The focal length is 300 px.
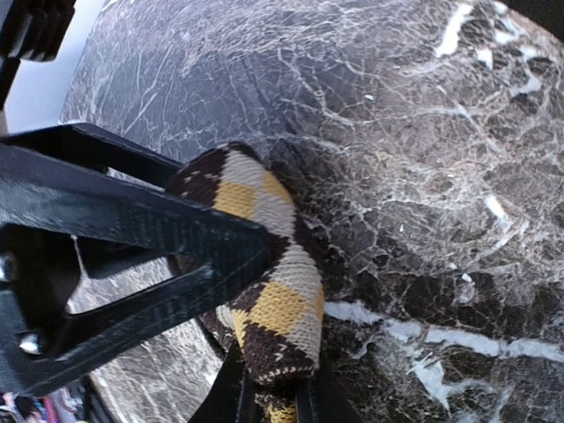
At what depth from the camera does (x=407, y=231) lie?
0.282 feet

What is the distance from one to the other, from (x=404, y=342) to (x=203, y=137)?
0.403ft

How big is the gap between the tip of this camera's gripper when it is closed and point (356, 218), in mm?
56

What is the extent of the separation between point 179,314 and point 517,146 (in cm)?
10.5

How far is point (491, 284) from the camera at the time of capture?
69 mm

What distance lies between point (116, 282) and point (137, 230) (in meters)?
0.157

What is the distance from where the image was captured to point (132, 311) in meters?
0.067

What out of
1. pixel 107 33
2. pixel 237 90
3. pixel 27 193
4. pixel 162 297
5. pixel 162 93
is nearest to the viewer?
pixel 27 193

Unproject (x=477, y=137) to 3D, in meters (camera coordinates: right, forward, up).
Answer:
(0.061, 0.074, 0.022)

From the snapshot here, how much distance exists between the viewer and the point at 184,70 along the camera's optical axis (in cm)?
15.8

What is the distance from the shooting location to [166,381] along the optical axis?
0.149m

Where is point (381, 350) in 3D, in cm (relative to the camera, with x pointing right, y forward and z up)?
(3.5, 8.7, -4.5)

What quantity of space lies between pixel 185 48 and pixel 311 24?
0.088 m

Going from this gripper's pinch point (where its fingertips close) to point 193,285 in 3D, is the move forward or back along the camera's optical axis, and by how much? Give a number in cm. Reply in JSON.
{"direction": "back", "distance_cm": 2.3}

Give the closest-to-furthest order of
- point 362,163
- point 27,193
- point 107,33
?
point 27,193 → point 362,163 → point 107,33

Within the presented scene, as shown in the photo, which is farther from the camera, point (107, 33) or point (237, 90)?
point (107, 33)

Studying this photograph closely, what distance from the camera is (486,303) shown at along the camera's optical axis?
0.070 m

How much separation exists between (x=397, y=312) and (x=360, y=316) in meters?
0.012

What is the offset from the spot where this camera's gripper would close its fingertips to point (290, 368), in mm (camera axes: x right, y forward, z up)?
(3, -32, 16)

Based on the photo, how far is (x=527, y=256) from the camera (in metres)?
0.064

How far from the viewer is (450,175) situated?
0.259ft

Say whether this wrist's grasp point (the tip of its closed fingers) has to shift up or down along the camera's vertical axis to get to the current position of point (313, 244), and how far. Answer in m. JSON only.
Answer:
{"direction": "up", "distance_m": 0.042}

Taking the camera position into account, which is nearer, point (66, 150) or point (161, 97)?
point (66, 150)

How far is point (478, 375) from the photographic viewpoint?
0.067 metres

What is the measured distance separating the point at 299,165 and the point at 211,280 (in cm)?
5.7

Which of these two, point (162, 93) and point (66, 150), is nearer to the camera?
point (66, 150)

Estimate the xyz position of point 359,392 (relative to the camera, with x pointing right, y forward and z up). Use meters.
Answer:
(0.030, 0.089, -0.063)
